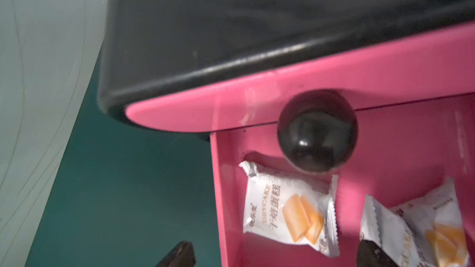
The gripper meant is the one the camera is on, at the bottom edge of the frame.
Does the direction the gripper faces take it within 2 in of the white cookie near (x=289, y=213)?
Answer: yes
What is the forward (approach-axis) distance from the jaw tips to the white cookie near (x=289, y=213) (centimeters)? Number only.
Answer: 4.4
